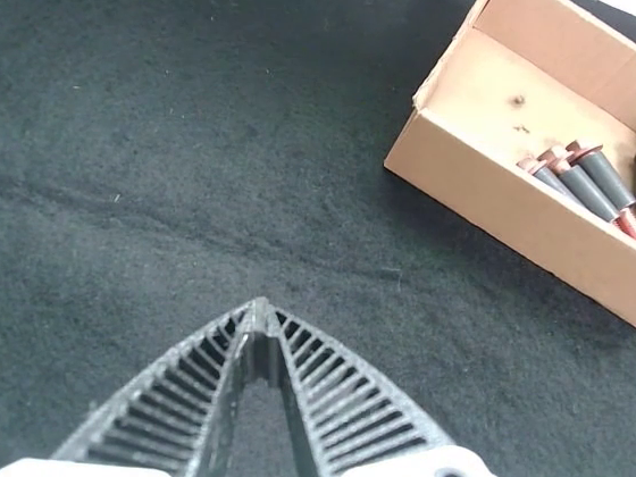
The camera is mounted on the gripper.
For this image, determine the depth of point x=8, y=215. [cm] About 17.8 centimetres.
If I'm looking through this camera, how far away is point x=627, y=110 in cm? About 30.8 centimetres.
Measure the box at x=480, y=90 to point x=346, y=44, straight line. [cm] About 7.7 centimetres.
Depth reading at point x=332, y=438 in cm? About 8.7 centimetres.
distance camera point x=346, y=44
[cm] About 27.9 centimetres.
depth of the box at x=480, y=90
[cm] About 28.3 centimetres.
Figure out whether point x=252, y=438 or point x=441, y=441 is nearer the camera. Point x=441, y=441.
